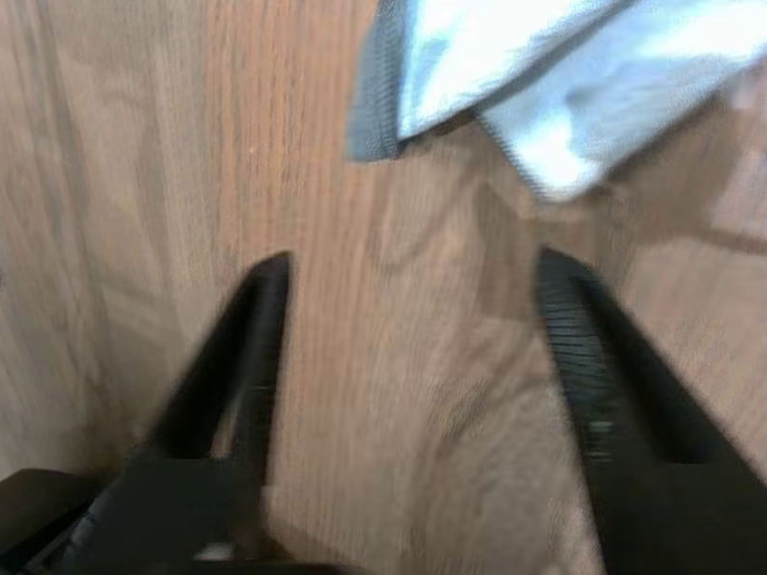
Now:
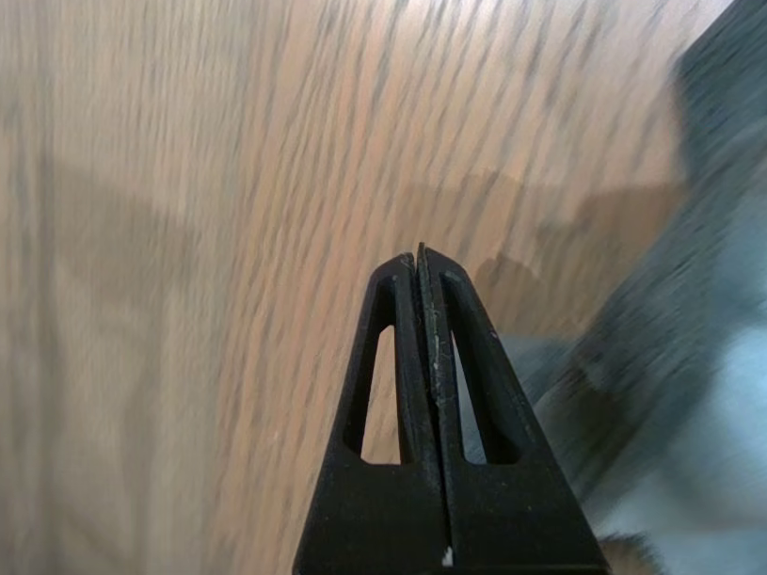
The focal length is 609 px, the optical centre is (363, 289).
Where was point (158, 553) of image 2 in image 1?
[181, 282]
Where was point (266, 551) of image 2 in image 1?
[261, 248]
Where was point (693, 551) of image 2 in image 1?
[525, 123]
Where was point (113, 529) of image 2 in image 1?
[143, 273]
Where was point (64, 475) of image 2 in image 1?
[97, 241]
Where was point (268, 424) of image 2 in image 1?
[246, 140]
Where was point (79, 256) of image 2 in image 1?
[76, 38]
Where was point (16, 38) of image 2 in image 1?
out of view
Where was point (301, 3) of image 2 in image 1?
out of view
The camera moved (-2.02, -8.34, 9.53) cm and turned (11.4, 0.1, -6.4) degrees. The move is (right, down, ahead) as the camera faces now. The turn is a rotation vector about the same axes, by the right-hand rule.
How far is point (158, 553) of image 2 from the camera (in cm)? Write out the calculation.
Same point in image 1: (181, 282)
Lens distortion: small
Corrected for the turn = (181, 282) rotated by (-11.4, -0.1, 6.4) degrees = (172, 383)
Shift in y = 383 − 553 = -170 px
Pixels from centre = 383 − 289 = 94 px
Depth = (focal length × move down − pixels from centre × move ahead) ÷ shift = (609 × (-8.34) − 94 × 9.53) ÷ (-170) = (-5079.06 − 895.82) ÷ (-170) = -5974.88 ÷ (-170) = 35.1 cm
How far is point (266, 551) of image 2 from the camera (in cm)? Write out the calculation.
Same point in image 1: (261, 248)
Lens distortion: small
Corrected for the turn = (261, 248) rotated by (-11.4, -0.1, 6.4) degrees = (258, 358)
Shift in y = 358 − 551 = -193 px
Pixels from centre = 358 − 289 = 69 px
Depth = (focal length × move down − pixels from centre × move ahead) ÷ shift = (609 × (-8.34) − 69 × 9.53) ÷ (-193) = (-5079.06 − 657.57) ÷ (-193) = -5736.63 ÷ (-193) = 29.7 cm
